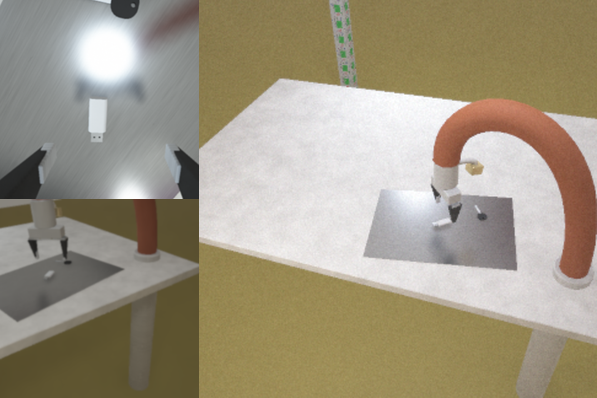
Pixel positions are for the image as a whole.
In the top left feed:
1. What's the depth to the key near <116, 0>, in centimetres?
Its depth is about 12.9 cm.
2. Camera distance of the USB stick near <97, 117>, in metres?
I'd say 0.162 m.
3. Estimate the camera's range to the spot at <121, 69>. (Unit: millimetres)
It's about 153 mm away.
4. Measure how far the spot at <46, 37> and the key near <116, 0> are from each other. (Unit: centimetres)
7.0 cm or so.
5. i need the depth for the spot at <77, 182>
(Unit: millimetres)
Somewhere near 201 mm.
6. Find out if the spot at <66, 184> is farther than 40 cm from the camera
No
